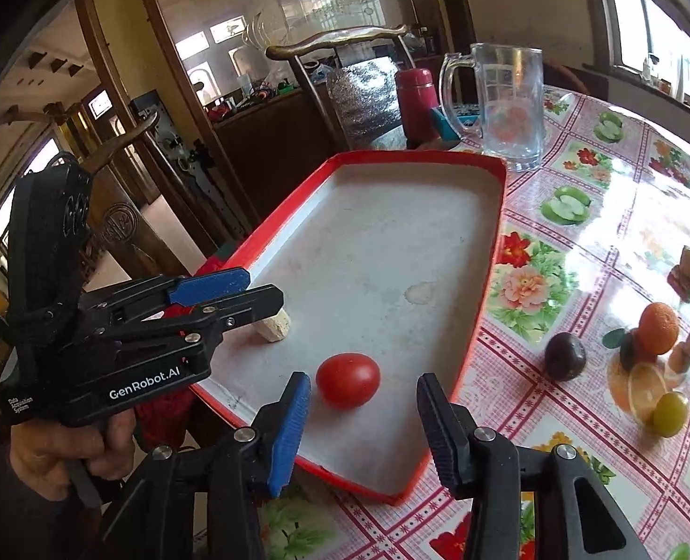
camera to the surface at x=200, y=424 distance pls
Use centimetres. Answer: about 43.3 cm
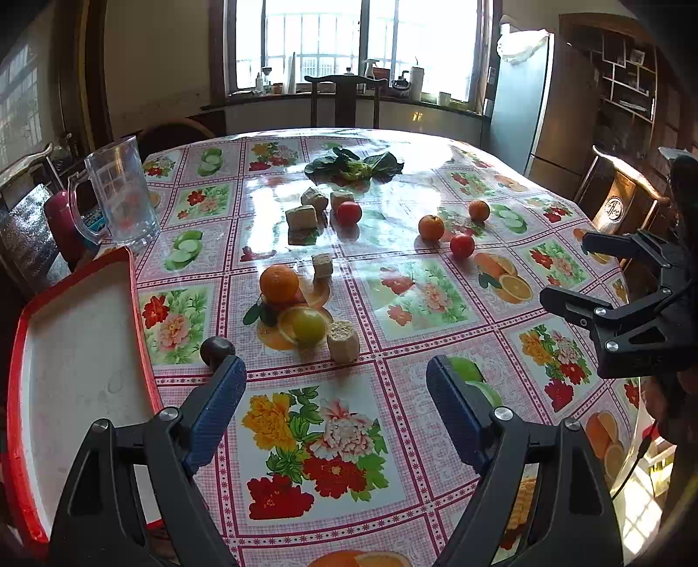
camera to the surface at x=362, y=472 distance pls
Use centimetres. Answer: about 13.9 cm
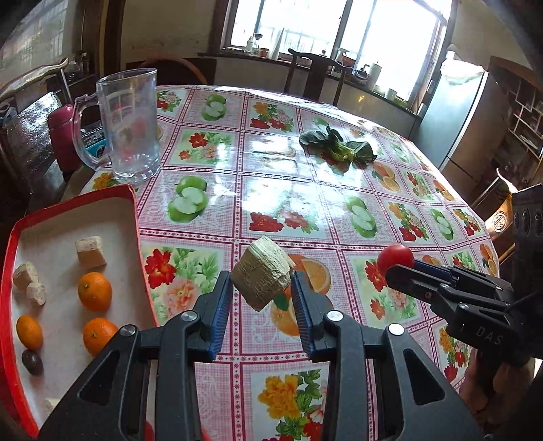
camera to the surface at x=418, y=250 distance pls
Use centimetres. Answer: about 27.1 cm
